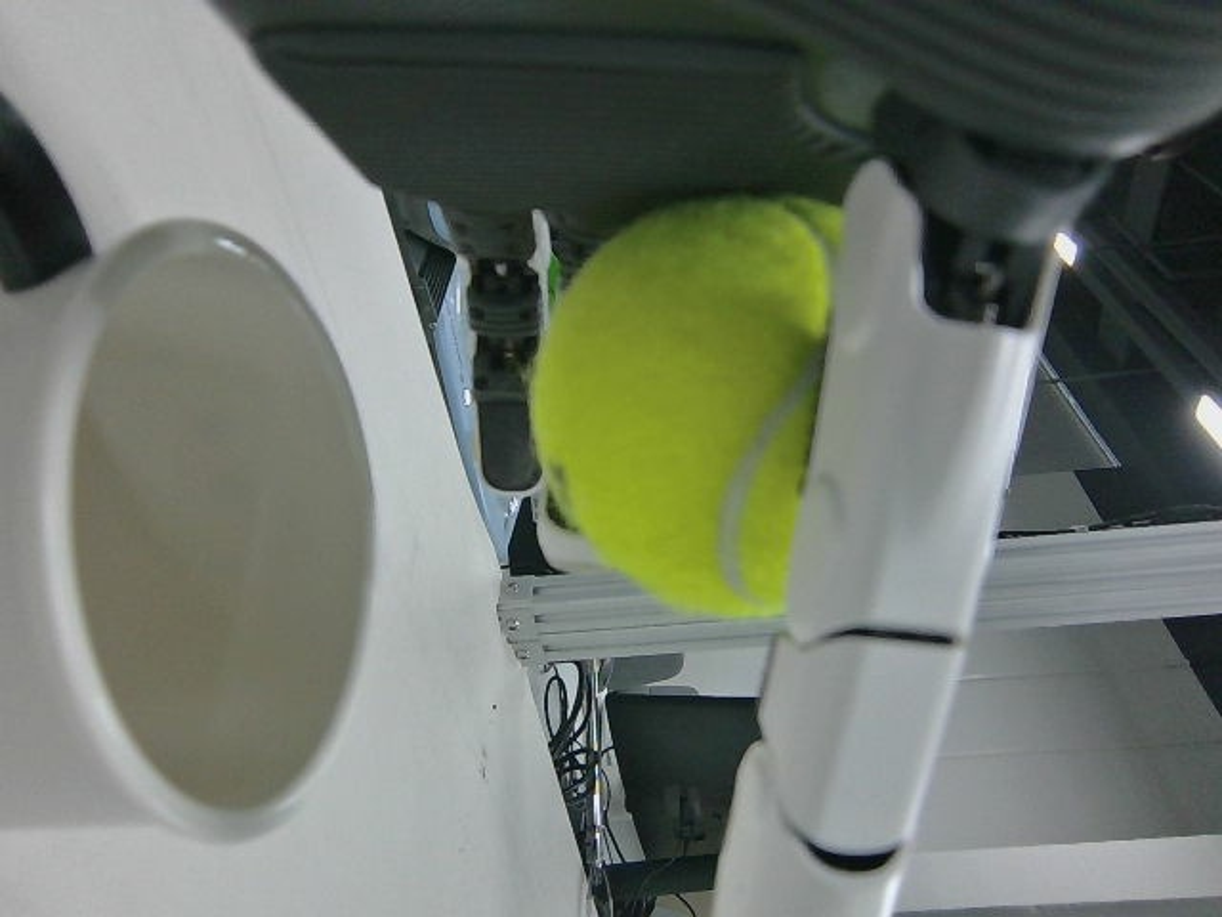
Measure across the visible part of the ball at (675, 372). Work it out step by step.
Real size ≈ 4.7 cm
Edge pixels: (643, 587), (702, 201)
Size in the image = √((702 - 643)² + (587 - 201)²) = 390 px
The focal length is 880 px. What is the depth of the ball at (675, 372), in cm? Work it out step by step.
Distance = focal length · real size / size in the image = 880 · 4.7 / 390 = 10.6 cm
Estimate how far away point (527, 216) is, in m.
0.142
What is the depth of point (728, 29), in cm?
7.4
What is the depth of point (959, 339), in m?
0.075
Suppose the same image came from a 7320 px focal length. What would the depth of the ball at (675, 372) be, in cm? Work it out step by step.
Distance = focal length · real size / size in the image = 7320 · 4.7 / 390 = 88.2 cm
